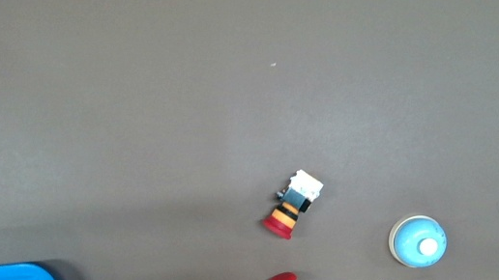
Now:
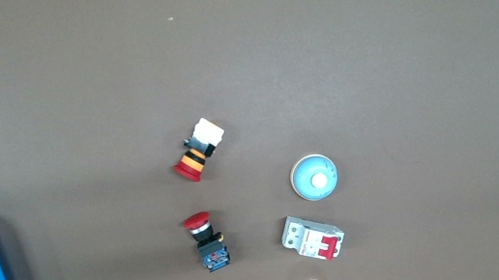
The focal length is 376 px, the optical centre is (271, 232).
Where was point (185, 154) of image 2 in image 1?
[276, 208]
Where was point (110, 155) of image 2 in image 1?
[194, 205]
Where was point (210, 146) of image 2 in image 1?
[306, 201]
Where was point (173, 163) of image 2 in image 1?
[262, 217]
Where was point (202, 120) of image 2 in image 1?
[300, 172]
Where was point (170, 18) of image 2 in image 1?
[273, 64]
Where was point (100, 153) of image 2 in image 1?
[183, 201]
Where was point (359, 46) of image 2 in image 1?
[477, 100]
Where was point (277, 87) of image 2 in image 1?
[382, 140]
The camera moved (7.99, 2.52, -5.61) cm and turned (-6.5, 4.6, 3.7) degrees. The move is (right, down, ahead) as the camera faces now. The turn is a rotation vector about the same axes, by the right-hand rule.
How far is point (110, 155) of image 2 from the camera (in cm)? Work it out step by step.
Match in image 1: (194, 205)
Lens distortion: small
Without the rotation = (194, 205) rotated by (6.5, -4.6, -3.7) degrees = (158, 167)
Parallax in x = 158 - 110 = 48 px
Pixels from centre = 158 - 271 = -113 px
Depth = (focal length * move right - pixels from centre * move ahead) / parallax = (376 * 7.99 - (-113) * (-5.61)) / 48 = (3004.24 - 633.93) / 48 = 2370.31 / 48 = 49.4 cm
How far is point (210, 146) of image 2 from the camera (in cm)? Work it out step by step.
Match in image 1: (306, 201)
Lens distortion: small
Without the rotation = (306, 201) rotated by (6.5, -4.6, -3.7) degrees = (273, 156)
Parallax in x = 273 - 210 = 63 px
Pixels from centre = 273 - 271 = 2 px
Depth = (focal length * move right - pixels from centre * move ahead) / parallax = (376 * 7.99 - 2 * (-5.61)) / 63 = (3004.24 - (-11.22)) / 63 = 3015.46 / 63 = 47.9 cm
